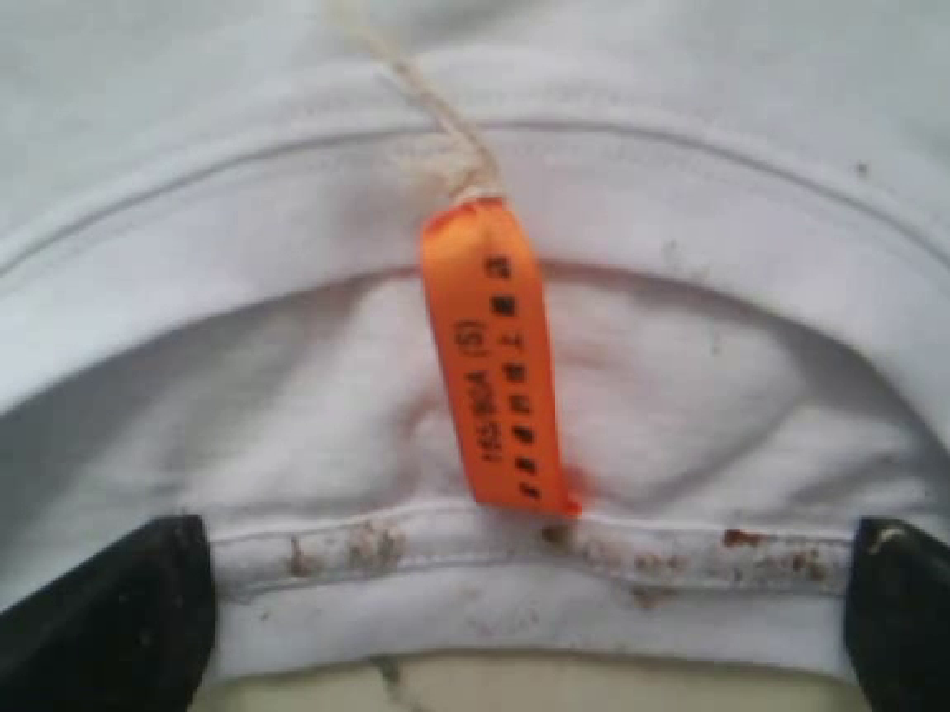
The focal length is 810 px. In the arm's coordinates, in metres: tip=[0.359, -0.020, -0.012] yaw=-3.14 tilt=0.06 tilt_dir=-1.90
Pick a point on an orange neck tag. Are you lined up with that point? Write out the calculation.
Orange neck tag: at (493, 357)
Spot straight below the gripper: (535, 562)
Offset right in the picture ≈ -0.006 m
Offset up in the picture ≈ 0.038 m
Picture right, in the arm's axes = (cos(yaw), sin(yaw)) = (cos(-3.14), sin(-3.14)) = (-1.000, -0.002)
Picture up, in the arm's axes = (-sin(yaw), cos(yaw)) = (0.002, -1.000)
Move = offset right × picture right + offset up × picture up = -0.006 × (-1.000, -0.002) + 0.038 × (0.002, -1.000) = (0.006, -0.038) m
New position = tip + move = (0.359, -0.020) + (0.006, -0.038) = (0.365, -0.058) m
Distance to move = √(0.006² + (-0.038)²) = 0.038 m
Lined up (within 0.02 m)? 0.038 ≥ 0.02, so no
